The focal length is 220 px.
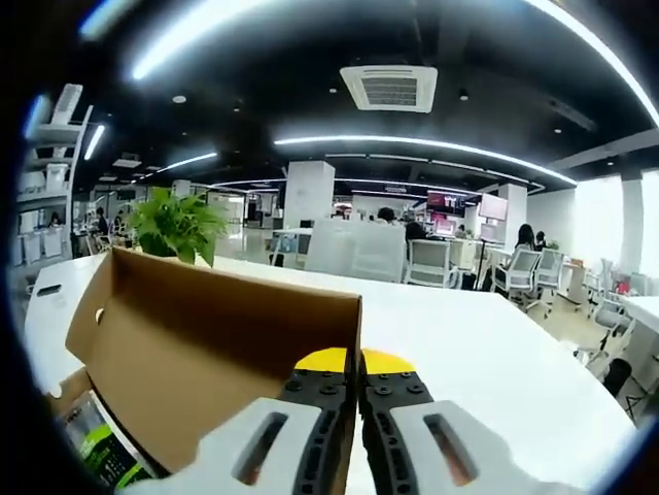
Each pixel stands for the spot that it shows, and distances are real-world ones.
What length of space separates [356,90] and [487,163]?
3.521 meters

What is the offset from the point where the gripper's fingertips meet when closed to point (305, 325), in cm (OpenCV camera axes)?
(-3.9, -0.6, 1.0)

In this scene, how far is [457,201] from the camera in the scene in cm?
295.8

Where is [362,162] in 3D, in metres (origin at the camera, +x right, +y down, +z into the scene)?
(0.399, -2.235, 5.123)

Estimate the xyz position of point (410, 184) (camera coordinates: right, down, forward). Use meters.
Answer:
(1.567, -1.670, 5.046)

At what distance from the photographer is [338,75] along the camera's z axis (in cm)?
183.8

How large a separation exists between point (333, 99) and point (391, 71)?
108.3 centimetres

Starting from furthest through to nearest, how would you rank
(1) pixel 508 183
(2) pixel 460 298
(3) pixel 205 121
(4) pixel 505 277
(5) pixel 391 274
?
(1) pixel 508 183 → (3) pixel 205 121 → (4) pixel 505 277 → (5) pixel 391 274 → (2) pixel 460 298

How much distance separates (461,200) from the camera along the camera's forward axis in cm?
292.9

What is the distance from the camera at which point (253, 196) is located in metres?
5.026

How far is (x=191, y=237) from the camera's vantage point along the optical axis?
0.507 m

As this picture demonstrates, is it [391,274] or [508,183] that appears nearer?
[391,274]

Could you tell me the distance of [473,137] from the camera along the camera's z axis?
2.797 meters

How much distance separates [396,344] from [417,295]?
1.203 feet

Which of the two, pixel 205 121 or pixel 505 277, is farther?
pixel 205 121

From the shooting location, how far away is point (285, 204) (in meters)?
5.310

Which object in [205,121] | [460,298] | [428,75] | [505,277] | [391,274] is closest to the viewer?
[460,298]

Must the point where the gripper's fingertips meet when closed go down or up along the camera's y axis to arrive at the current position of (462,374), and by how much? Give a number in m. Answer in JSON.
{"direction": "down", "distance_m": 0.173}

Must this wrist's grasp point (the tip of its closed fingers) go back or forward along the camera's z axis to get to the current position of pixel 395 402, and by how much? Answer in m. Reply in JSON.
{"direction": "back", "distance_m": 0.066}

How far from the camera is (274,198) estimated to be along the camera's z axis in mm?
5150

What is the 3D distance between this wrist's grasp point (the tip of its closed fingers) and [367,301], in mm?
561

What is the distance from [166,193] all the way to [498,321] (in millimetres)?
1055

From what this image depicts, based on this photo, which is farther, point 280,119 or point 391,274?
point 280,119

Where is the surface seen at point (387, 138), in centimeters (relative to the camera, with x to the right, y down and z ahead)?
(73.0, -202.9, 348.6)

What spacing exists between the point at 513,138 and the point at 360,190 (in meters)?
3.678

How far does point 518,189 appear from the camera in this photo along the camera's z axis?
161.84 inches

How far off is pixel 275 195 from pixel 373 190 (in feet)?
8.024
